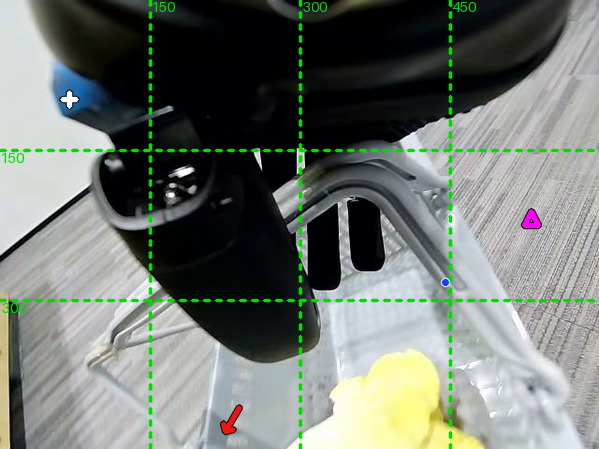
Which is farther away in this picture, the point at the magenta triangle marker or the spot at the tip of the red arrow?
The point at the magenta triangle marker
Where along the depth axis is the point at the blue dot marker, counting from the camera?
87 millimeters
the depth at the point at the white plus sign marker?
53 millimeters
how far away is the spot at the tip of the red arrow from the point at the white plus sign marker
267 millimeters
